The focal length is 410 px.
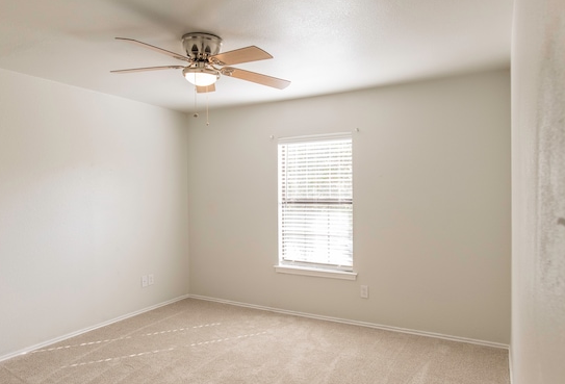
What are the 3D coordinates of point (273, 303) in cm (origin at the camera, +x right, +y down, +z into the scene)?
(-11, 131, 477)

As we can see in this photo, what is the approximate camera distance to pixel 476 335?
147 inches

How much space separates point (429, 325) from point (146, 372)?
102 inches

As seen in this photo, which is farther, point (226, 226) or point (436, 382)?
point (226, 226)

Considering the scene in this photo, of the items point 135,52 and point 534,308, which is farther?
point 135,52

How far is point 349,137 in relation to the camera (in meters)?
4.37

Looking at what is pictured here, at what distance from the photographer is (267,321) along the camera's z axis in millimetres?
4358

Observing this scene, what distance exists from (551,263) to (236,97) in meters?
4.05

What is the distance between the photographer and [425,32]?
278 centimetres

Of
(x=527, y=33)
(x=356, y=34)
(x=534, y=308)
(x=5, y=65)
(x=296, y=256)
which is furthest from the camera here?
(x=296, y=256)

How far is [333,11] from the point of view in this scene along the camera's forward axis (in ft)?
7.98

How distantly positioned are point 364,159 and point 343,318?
1.69 meters

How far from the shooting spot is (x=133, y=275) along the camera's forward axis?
461 centimetres

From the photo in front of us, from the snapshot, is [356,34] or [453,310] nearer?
[356,34]

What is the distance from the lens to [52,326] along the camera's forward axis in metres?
3.72

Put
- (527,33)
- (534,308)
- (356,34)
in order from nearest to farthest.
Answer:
(534,308)
(527,33)
(356,34)

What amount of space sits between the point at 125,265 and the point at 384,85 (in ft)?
11.0

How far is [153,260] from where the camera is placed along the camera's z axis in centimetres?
488

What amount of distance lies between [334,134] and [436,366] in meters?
2.40

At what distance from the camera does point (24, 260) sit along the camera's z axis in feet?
11.6

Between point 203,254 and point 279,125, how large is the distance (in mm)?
1944

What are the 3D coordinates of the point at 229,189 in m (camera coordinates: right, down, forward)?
(-0.66, -0.02, 5.07)

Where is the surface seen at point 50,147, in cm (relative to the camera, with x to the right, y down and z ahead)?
(-216, -42, 375)
